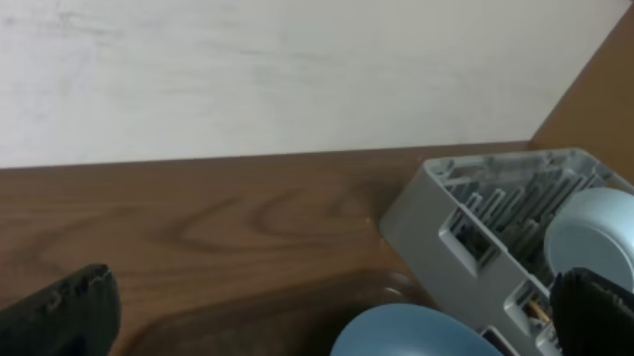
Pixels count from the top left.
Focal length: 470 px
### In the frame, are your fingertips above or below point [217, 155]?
Below.

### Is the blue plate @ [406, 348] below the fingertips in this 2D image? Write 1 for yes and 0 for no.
1.

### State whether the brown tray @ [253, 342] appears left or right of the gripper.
Left.

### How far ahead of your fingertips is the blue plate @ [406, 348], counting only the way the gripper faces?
21.0 centimetres.

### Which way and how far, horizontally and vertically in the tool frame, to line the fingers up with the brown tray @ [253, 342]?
6.7 centimetres left, 25.1 centimetres down.

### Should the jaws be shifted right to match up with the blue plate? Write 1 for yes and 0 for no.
1

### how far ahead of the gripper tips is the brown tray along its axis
19.2 centimetres.

